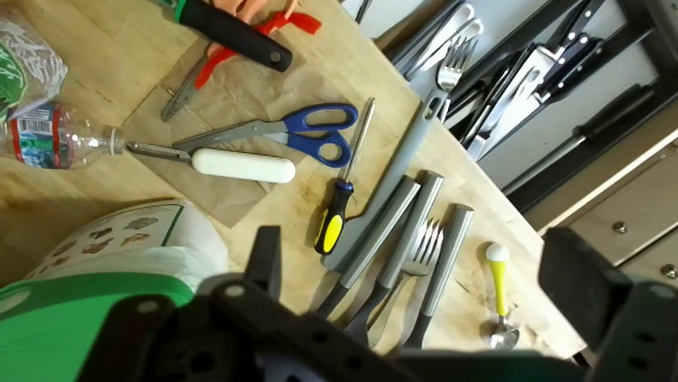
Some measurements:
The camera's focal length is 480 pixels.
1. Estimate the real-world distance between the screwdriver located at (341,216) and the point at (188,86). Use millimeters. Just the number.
223
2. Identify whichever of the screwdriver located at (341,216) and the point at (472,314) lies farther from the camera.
point at (472,314)
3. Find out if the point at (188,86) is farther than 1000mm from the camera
No
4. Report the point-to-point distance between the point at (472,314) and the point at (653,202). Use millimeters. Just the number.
944
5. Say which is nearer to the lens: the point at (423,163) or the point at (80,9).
point at (80,9)
